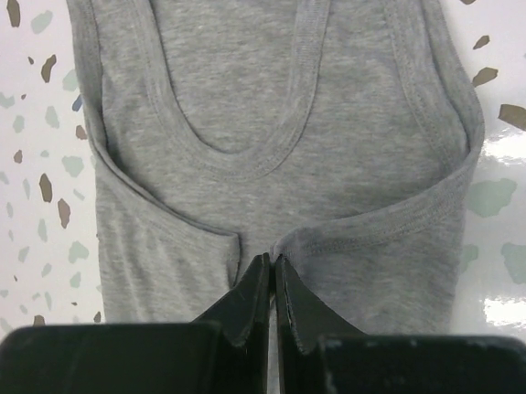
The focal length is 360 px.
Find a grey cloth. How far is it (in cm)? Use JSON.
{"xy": [306, 129], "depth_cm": 17.8}
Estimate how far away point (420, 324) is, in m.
0.168
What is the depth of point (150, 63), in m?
0.204
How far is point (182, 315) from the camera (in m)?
0.216
